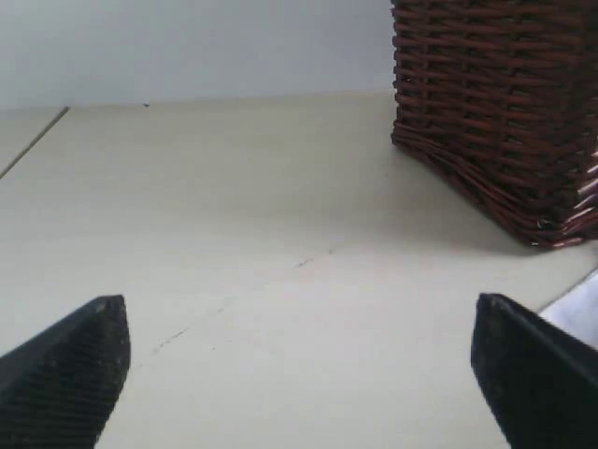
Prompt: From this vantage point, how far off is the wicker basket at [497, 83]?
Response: 388 mm

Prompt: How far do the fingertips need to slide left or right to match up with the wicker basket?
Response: Right by 166 mm

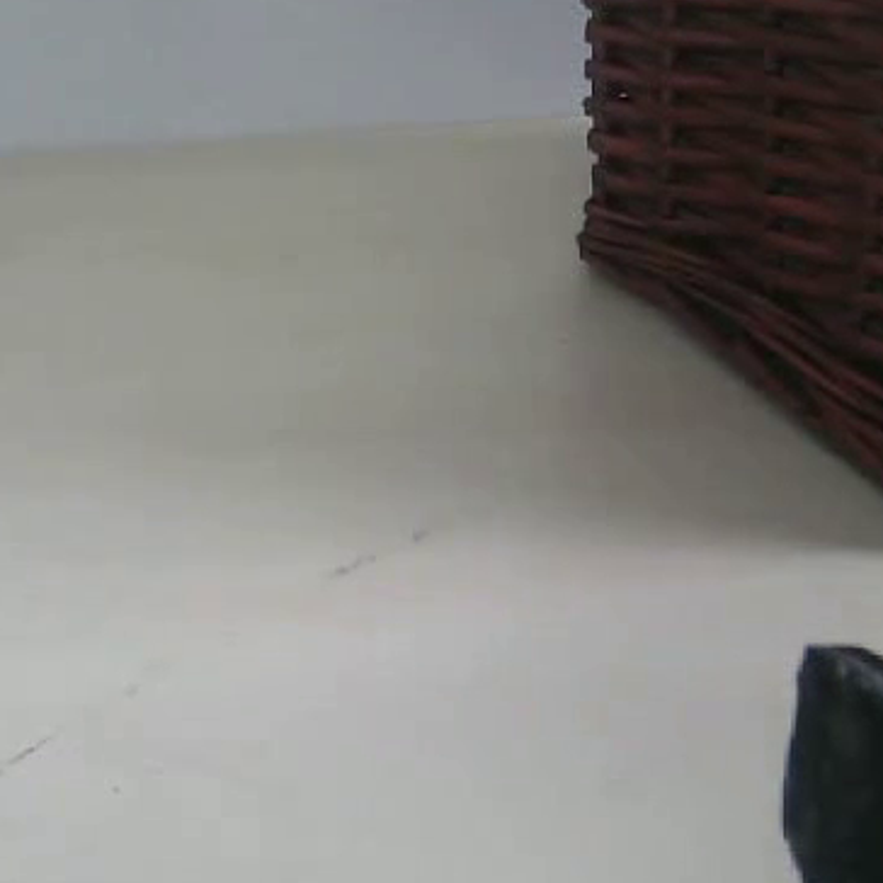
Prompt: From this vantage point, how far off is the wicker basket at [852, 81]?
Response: 384 mm

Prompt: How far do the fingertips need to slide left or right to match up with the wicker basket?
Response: Right by 164 mm

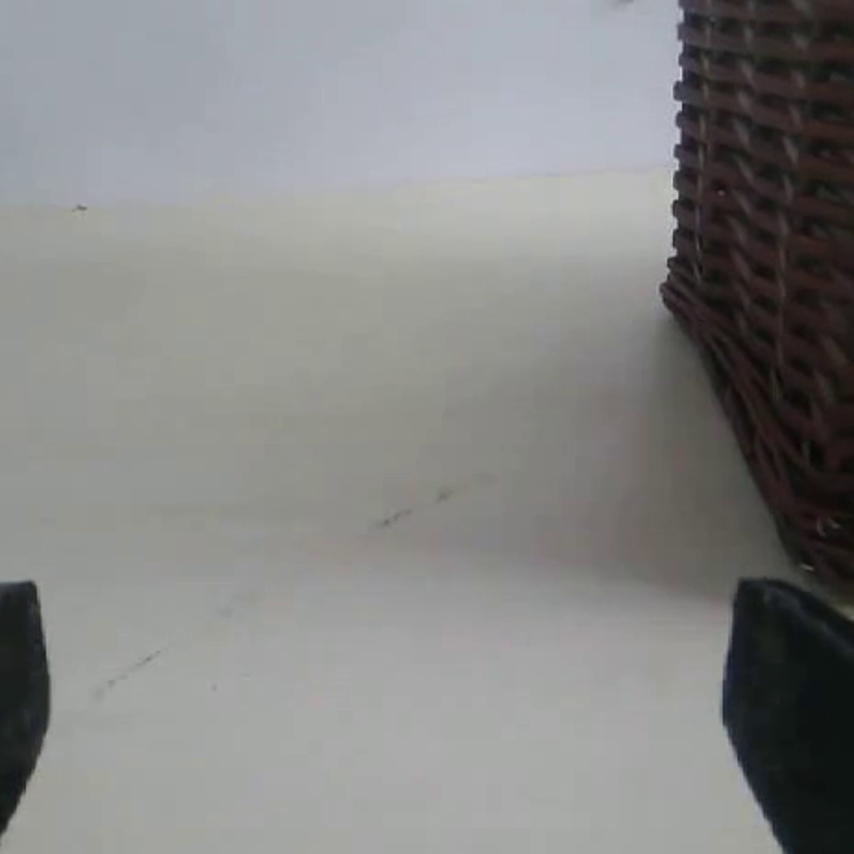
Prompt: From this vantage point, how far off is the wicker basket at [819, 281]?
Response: 310 mm

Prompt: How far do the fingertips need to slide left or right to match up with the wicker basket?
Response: Right by 147 mm

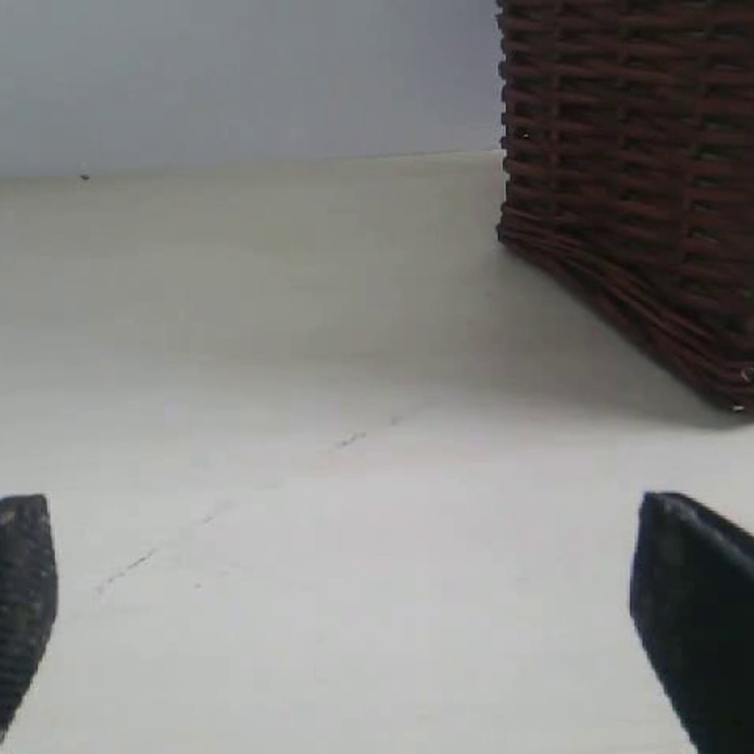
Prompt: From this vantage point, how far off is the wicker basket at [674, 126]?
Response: 385 mm

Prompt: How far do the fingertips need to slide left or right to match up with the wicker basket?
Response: Right by 164 mm

